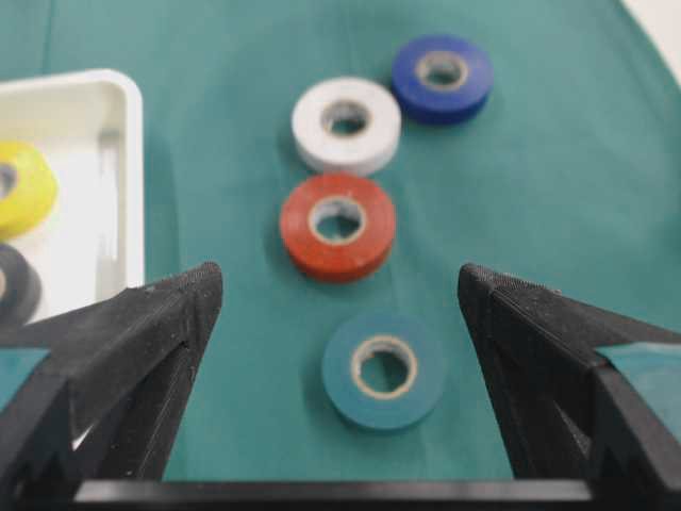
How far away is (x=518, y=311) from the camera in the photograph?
0.411 feet

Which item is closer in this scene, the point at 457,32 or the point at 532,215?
the point at 532,215

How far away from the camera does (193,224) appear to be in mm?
455

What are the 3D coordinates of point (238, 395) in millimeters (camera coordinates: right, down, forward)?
(-54, 85, 397)

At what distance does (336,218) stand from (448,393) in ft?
0.44

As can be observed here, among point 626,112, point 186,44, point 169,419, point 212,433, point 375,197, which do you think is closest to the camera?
point 169,419

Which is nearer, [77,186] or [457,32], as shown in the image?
[77,186]

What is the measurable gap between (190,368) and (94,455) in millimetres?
28

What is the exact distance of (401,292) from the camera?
428 millimetres

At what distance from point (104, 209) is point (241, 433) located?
0.606ft

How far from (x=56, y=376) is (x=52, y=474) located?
1.3 cm

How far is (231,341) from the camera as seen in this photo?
0.41m

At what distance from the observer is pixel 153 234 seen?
0.45 meters

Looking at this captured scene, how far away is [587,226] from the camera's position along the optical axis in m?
0.45

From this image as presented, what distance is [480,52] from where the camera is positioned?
0.50 meters

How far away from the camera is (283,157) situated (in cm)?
48.1

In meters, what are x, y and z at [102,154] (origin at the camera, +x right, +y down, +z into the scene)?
(-0.164, -0.069, 0.486)

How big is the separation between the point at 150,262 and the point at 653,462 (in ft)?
1.27

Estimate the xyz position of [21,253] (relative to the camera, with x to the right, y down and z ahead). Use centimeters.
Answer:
(-20.4, 0.2, 44.6)

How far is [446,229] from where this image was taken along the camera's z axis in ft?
1.47

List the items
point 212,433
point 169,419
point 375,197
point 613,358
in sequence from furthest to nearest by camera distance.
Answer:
point 375,197 > point 212,433 > point 169,419 > point 613,358

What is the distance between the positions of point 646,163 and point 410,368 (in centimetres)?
23.4

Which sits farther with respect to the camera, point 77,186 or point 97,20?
point 97,20
